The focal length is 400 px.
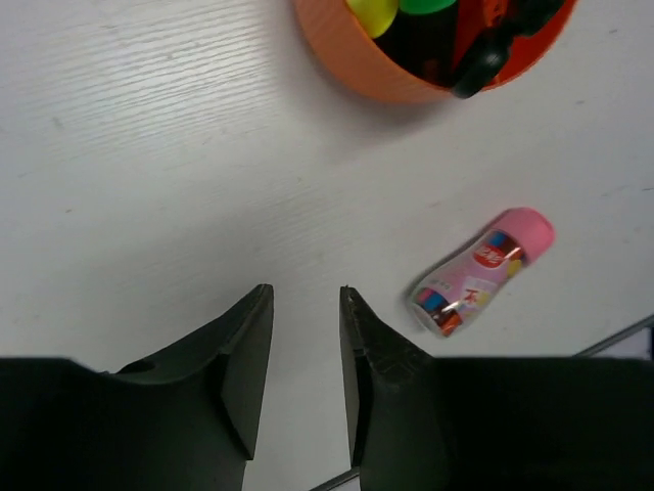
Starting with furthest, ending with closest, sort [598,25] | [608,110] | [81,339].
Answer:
[608,110] > [598,25] > [81,339]

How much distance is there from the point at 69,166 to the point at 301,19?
0.169 metres

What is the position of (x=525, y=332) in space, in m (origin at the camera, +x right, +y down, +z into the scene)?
(0.200, 0.081, 0.387)

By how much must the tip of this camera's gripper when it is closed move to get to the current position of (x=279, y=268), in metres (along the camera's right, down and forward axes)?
(-0.024, -0.003, 0.152)

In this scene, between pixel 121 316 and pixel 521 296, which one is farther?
pixel 521 296

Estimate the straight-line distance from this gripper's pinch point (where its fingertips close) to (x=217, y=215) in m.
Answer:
0.151

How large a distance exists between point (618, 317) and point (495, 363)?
0.492 m

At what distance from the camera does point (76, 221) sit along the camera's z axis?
25.6cm

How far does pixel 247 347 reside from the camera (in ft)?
0.315

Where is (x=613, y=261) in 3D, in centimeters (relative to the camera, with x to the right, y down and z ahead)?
(29.5, 1.2, 39.7)

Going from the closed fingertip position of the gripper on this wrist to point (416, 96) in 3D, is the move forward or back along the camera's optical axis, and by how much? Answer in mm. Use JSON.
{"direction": "forward", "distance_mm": 80}

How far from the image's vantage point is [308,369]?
1.076ft

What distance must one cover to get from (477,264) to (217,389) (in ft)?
0.927

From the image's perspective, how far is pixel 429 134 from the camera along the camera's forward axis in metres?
0.310

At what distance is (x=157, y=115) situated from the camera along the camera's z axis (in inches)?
10.04

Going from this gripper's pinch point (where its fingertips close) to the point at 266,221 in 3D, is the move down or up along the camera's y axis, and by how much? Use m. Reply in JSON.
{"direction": "up", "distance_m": 0.037}

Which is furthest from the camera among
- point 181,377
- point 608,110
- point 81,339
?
point 608,110

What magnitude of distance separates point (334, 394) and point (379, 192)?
0.568 ft

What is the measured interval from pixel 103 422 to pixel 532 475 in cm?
3.9

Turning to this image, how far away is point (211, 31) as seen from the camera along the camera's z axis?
0.827 feet

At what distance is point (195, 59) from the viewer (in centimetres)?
25.3

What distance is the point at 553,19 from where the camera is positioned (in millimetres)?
220

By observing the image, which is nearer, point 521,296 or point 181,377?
point 181,377

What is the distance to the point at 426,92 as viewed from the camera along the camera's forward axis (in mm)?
213

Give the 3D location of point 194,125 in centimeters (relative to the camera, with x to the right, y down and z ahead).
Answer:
(-8.2, -8.1, 26.2)

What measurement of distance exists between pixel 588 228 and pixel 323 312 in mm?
268
